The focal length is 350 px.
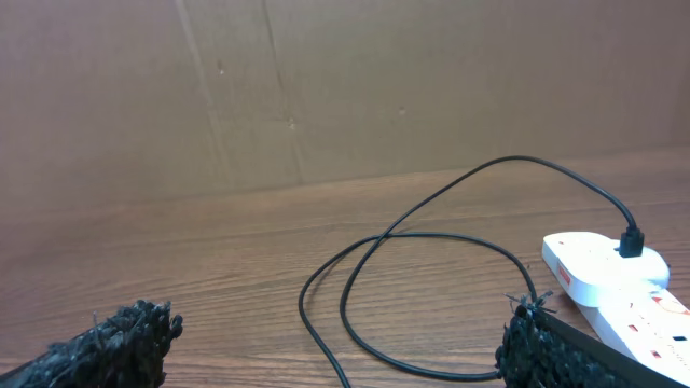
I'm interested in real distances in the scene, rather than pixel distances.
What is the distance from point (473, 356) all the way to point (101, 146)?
0.732m

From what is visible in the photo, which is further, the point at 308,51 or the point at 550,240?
the point at 308,51

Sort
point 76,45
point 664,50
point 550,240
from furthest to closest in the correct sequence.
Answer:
point 76,45 > point 664,50 > point 550,240

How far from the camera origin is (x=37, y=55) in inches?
24.18

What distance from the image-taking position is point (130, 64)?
0.603m

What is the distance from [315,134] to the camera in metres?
0.619

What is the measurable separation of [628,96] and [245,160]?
0.640 m

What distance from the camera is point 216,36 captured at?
56.9cm

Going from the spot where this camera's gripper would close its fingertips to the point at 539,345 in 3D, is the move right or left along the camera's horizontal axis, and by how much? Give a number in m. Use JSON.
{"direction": "right", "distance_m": 0.046}

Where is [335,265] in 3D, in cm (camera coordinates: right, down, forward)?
(-0.7, 8.8, 41.9)

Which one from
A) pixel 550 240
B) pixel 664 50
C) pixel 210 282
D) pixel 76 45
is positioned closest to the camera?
pixel 550 240

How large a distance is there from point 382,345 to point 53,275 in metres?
0.504

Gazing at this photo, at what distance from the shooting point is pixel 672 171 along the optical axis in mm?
478

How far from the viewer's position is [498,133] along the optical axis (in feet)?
1.906

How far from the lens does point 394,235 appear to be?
454 mm

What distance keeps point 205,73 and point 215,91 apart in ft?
0.103

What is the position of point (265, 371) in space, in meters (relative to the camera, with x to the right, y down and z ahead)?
(-0.066, 0.155, 0.302)

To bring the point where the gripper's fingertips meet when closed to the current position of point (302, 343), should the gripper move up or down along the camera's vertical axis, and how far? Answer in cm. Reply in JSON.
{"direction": "down", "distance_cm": 10.5}

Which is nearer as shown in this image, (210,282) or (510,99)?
(210,282)

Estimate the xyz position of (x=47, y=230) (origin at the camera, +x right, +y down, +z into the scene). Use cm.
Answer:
(-57.3, 7.4, 67.6)

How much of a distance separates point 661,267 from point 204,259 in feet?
1.591

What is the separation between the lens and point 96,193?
0.724 metres

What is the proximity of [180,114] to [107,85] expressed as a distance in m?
0.140

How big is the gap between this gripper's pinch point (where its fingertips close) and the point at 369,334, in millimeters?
245

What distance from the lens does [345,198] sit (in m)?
0.574

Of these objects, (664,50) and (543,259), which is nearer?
(543,259)

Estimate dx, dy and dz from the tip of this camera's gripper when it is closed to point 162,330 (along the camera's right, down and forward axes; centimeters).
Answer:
(-4.6, 0.1, -0.4)
